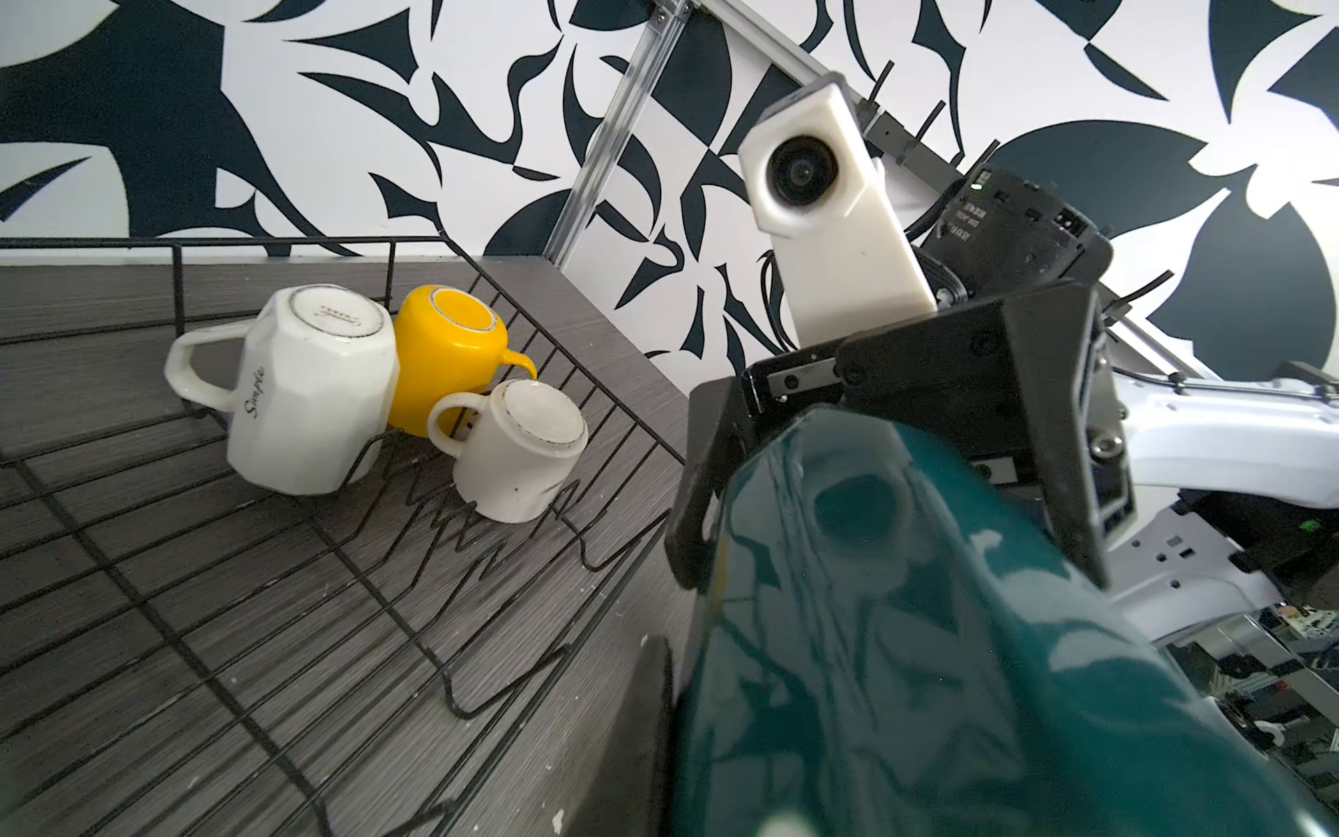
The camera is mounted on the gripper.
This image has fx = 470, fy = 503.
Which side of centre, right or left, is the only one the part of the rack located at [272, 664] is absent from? right
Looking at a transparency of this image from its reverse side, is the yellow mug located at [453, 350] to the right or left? right
